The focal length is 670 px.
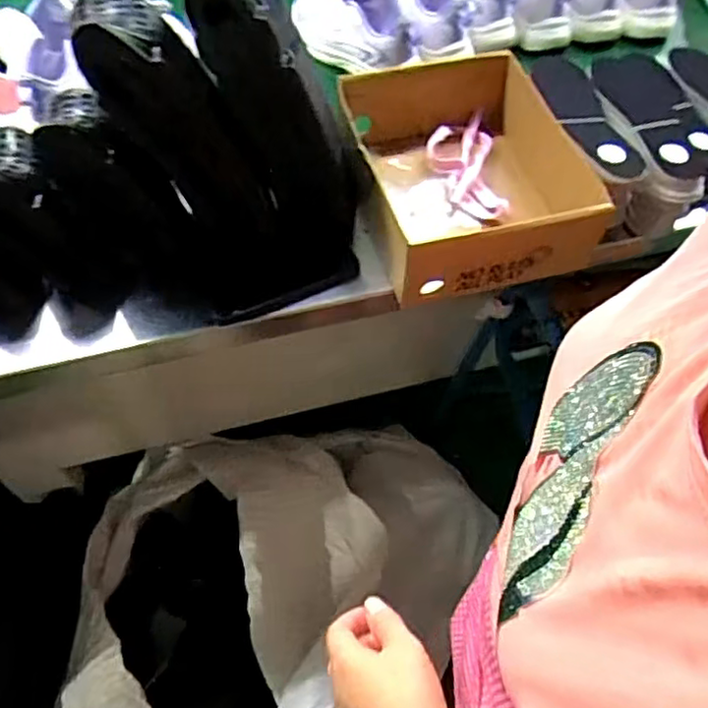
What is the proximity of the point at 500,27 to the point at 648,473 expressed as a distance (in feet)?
2.919

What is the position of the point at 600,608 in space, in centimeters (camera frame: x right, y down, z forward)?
(8.6, 8.9, 23.4)

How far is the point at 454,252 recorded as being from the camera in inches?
25.42

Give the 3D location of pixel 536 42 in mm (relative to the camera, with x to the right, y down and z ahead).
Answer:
(263, -449, 968)

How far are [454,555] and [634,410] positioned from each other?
100.2cm

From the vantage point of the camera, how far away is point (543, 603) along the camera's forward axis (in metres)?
0.265

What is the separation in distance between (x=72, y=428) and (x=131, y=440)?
0.117 meters

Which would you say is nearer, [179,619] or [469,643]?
[469,643]

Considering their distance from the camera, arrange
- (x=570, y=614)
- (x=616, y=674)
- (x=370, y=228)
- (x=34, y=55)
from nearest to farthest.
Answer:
(x=616, y=674)
(x=570, y=614)
(x=370, y=228)
(x=34, y=55)

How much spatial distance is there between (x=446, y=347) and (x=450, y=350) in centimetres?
2.4

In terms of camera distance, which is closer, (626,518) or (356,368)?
(626,518)

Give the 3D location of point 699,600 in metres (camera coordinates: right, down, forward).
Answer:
(0.104, 0.074, 0.201)

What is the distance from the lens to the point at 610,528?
9.60 inches

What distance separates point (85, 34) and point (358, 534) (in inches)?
34.97

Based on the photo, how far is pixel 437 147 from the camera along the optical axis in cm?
81.4

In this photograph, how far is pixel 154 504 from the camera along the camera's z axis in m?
1.221

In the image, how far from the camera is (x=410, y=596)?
46.28 inches

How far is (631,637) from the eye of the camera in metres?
0.221

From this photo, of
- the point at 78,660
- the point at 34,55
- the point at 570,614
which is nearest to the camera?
the point at 570,614

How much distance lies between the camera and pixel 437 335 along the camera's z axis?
3.494 ft

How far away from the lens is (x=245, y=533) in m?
1.110

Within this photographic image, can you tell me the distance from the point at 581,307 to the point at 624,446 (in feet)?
2.301

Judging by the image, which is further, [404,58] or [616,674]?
[404,58]
